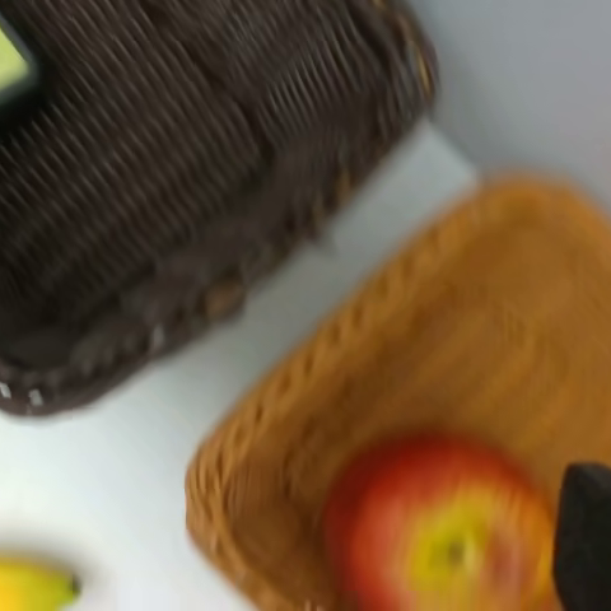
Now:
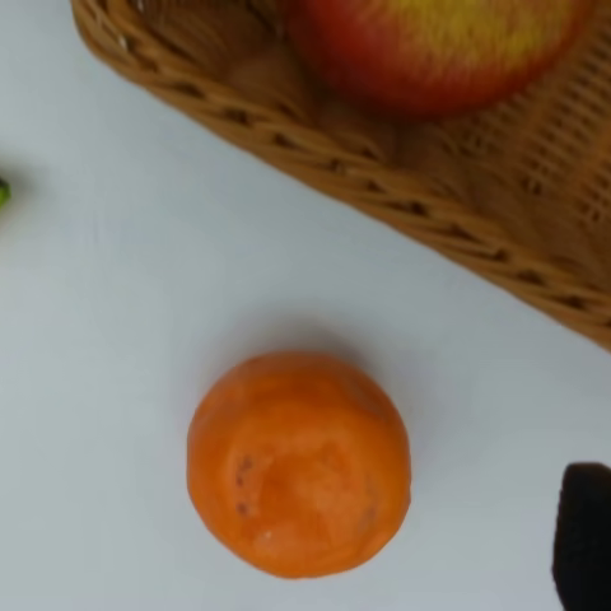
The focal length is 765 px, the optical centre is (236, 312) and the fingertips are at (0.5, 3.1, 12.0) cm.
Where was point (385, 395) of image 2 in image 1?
out of view
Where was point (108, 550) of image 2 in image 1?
out of view
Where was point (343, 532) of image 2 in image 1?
out of view
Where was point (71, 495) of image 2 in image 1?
out of view
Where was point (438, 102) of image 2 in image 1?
out of view
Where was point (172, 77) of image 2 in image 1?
[241, 572]
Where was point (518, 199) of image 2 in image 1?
out of view
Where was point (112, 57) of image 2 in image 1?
[204, 549]
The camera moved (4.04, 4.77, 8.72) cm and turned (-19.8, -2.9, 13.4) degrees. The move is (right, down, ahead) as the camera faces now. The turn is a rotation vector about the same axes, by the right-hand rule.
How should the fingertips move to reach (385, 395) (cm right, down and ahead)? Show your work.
In image 1: out of view, so can't triangulate
Depth ≈ 24.8 cm
Right of the camera = (x − centre x) × depth / focal length = (385 − 236) × 24.8 / 765 = 4.8 cm
Down from the camera = (y − centre y) × depth / focal length = (395 − 312) × 24.8 / 765 = 2.7 cm
Offset = (right, down, depth) − fingertips = (4.8, 2.7, 24.8) − (0.5, 3.1, 12.0) = (4.3, -0.4, 12.8) cm
Is that point where the fingertips would close? no
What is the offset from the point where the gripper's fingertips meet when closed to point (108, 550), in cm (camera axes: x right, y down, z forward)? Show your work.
In image 1: out of view, so can't triangulate
Depth ≈ 28.1 cm
Right of the camera = (x − centre x) × depth / focal length = (108 − 236) × 28.1 / 765 = -4.7 cm
Down from the camera = (y − centre y) × depth / focal length = (550 − 312) × 28.1 / 765 = 8.7 cm
Offset = (right, down, depth) − fingertips = (-4.7, 8.7, 28.1) − (0.5, 3.1, 12.0) = (-5.2, 5.6, 16.1) cm
Is that point where the fingertips would close? no
